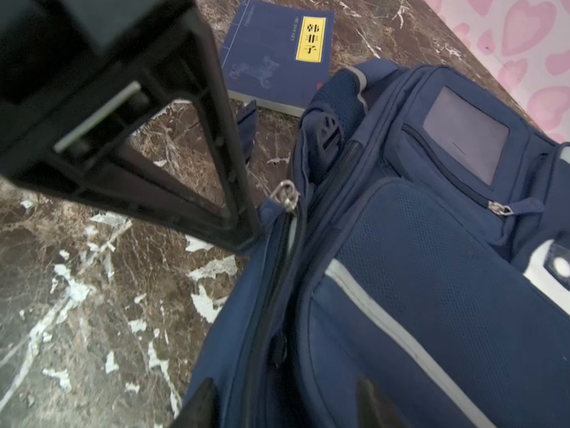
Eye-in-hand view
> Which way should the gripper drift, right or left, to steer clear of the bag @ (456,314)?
left
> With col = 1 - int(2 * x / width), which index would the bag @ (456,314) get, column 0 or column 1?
column 0
